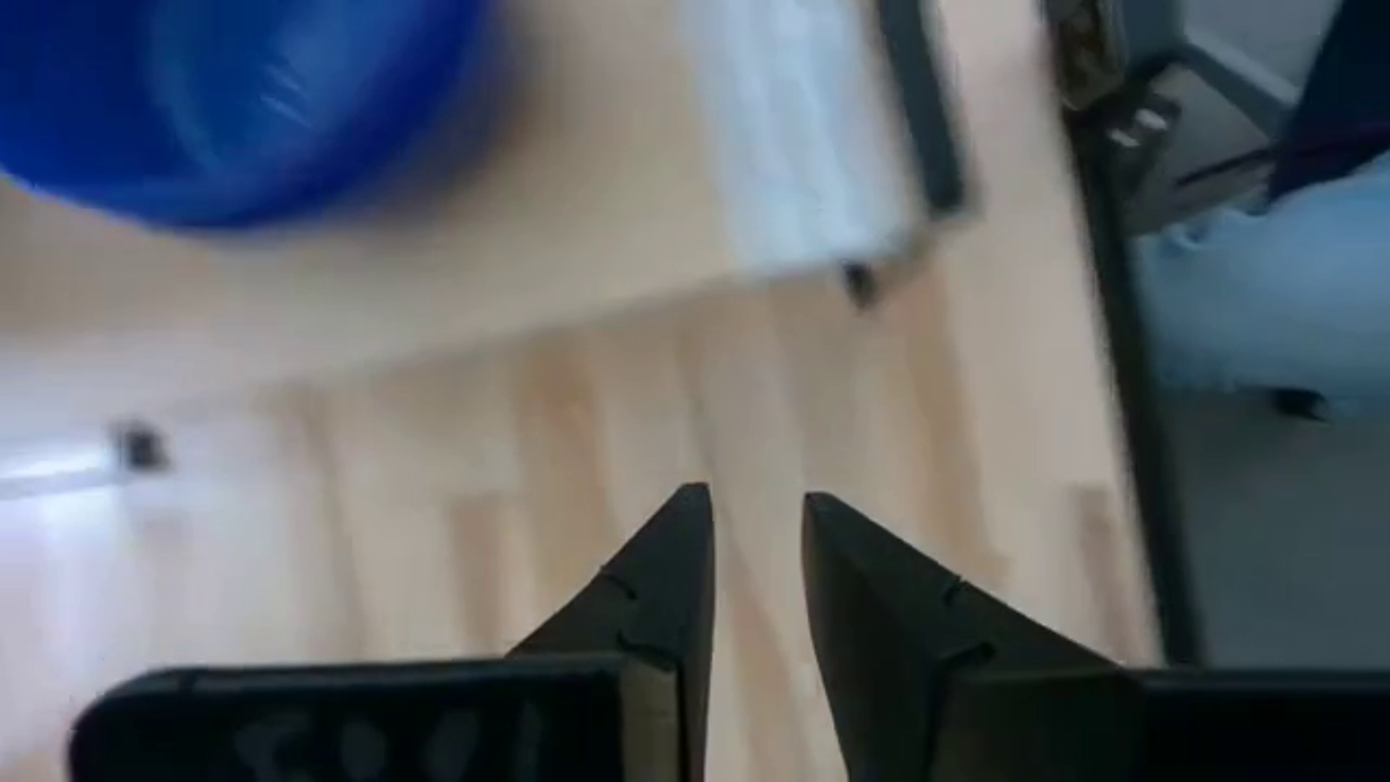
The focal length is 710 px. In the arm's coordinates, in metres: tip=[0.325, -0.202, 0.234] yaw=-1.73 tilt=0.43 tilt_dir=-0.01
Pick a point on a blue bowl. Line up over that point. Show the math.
Blue bowl: pixel (200, 111)
Going straight down, the gripper lands at: (757, 474)
Gap right in the image ≈ -0.141 m
Gap up in the image ≈ 0.098 m
Image right, in the arm's axes = (cos(yaw), sin(yaw)) = (cos(-1.73), sin(-1.73)) = (-0.159, -0.987)
Image up, in the arm's axes = (-sin(yaw), cos(yaw)) = (0.987, -0.159)
Move = gap right × image right + gap up × image up = -0.141 × (-0.159, -0.987) + 0.098 × (0.987, -0.159) = (0.119, 0.124) m
Target = tip + move = (0.325, -0.202) + (0.119, 0.124) = (0.444, -0.078) m
Distance to move = √(0.119² + 0.124²) = 0.172 m
Lined up to begin with (within 0.02 m)? 0.172 ≥ 0.02, so no
